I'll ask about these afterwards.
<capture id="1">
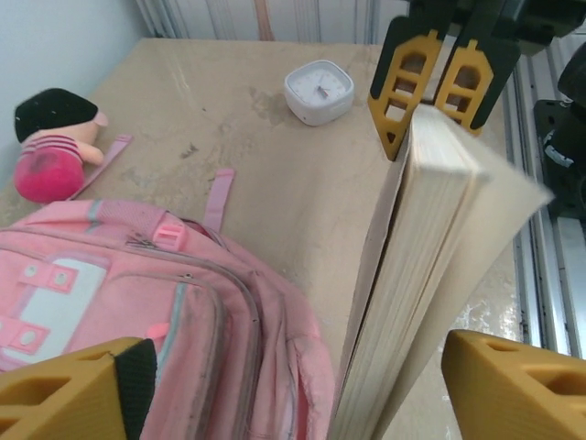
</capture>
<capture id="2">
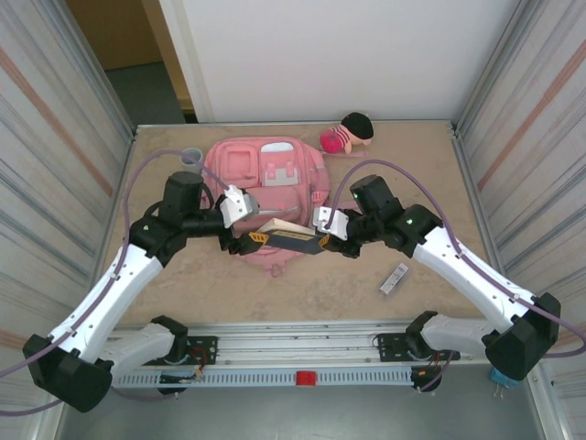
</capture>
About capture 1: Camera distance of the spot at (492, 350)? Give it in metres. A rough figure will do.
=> 0.08
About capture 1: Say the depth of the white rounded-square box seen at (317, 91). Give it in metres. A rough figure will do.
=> 0.53
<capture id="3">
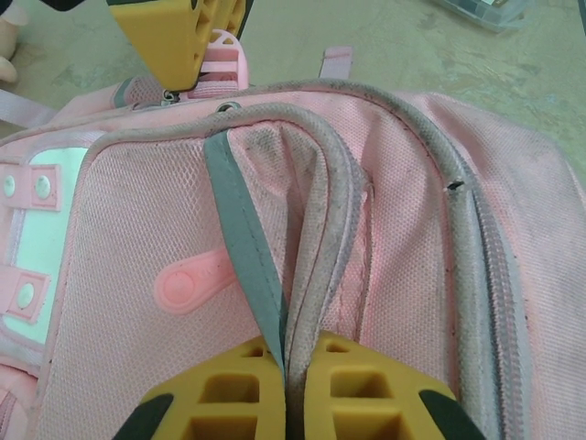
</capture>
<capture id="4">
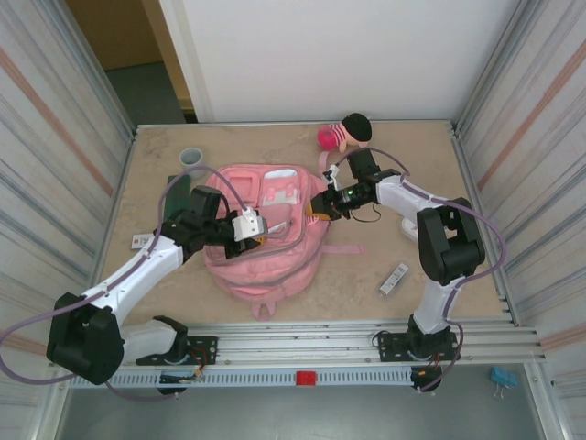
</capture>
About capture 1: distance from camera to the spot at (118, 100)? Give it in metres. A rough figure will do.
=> 0.65
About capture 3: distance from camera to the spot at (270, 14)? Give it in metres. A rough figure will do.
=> 0.38
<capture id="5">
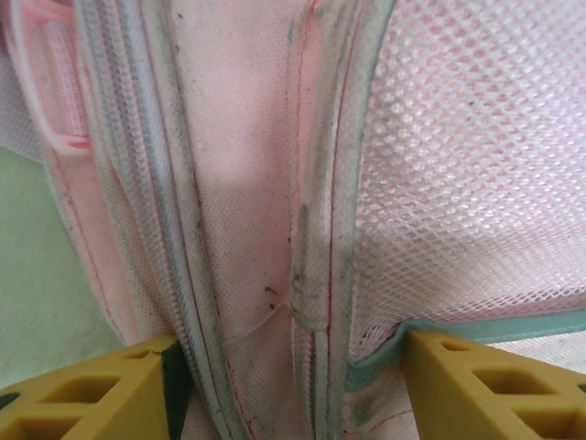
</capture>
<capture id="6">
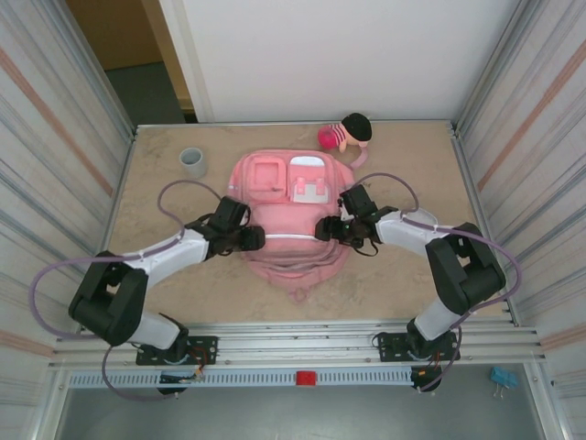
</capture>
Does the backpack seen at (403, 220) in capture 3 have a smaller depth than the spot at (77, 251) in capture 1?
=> Yes.
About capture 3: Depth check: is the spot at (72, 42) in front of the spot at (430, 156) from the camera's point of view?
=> No.
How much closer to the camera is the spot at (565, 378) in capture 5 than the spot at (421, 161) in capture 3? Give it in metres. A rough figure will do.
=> 0.04
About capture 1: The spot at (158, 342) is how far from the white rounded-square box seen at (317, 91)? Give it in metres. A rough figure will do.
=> 0.41
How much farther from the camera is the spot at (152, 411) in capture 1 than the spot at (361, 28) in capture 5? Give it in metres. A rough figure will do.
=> 0.20
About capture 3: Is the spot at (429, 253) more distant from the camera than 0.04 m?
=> Yes.
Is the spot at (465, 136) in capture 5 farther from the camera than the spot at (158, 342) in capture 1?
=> No.
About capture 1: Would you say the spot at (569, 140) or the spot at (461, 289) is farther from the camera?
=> spot at (569, 140)
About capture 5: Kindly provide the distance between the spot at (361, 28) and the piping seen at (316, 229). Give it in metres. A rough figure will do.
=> 0.04
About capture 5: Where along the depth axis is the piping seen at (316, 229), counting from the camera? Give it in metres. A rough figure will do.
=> 0.08
